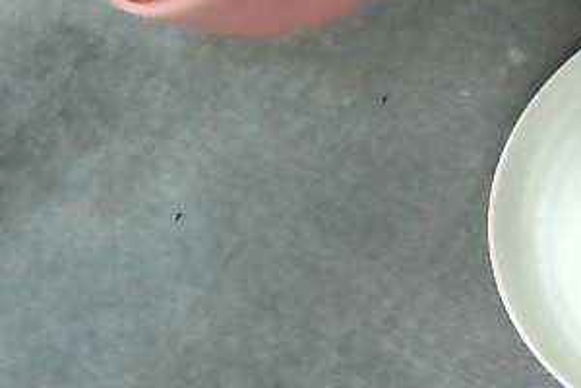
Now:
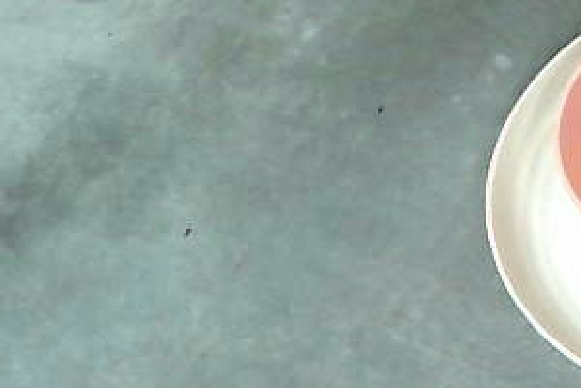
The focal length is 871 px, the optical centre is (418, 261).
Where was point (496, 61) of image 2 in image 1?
[510, 54]
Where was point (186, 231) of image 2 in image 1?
[177, 216]
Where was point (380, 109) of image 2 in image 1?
[385, 98]
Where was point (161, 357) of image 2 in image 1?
[145, 349]
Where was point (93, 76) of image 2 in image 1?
[90, 42]
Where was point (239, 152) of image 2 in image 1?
[235, 134]
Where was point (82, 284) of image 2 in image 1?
[67, 264]
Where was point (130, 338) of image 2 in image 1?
[114, 326]
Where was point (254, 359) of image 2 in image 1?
[240, 359]
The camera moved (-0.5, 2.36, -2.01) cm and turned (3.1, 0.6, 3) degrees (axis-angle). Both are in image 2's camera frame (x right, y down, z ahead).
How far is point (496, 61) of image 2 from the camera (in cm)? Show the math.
In image 1: (510, 54)
Lens distortion: small
With the camera's turn undone = (510, 54) rotated by (-3.1, -0.6, -3) degrees = (490, 99)
Shift in y = 99 - 61 = 38 px
Pixels from centre = 99 - 261 = -162 px
Depth = (focal length × move down - pixels from centre × move ahead) / shift = (871 × 2.36 - (-162) × (-2.01)) / 38 = (2055.56 - 325.62) / 38 = 1729.94 / 38 = 45.5 cm
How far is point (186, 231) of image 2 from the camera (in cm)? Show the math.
In image 1: (177, 216)
Lens distortion: small
With the camera's turn undone = (177, 216) rotated by (-3.1, -0.6, -3) degrees = (167, 276)
Shift in y = 276 - 231 = 45 px
Pixels from centre = 276 - 261 = 15 px
Depth = (focal length × move down - pixels from centre × move ahead) / shift = (871 × 2.36 - 15 × (-2.01)) / 45 = (2055.56 - (-30.15)) / 45 = 2085.71 / 45 = 46.3 cm
